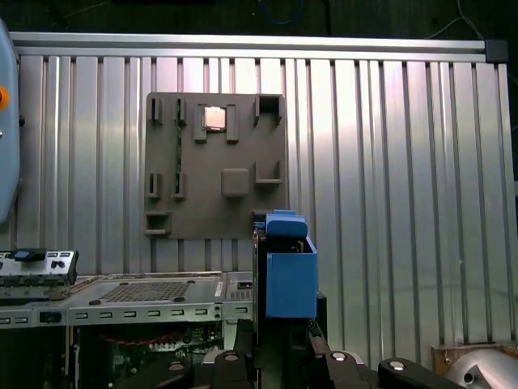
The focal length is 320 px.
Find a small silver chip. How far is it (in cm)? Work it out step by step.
Pixel: (214, 115)
Edge pixels: (214, 106), (214, 130)
Size in the image = 130 − 106 = 24 px
Actual size ≈ 3.5 cm
Distance from the camera = focal length × actual size ÷ size in the image = 320 × 3.5 ÷ 24 = 46.7 cm
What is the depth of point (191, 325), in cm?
44.5
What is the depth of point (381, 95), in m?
0.512
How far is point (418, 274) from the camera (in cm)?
49.6
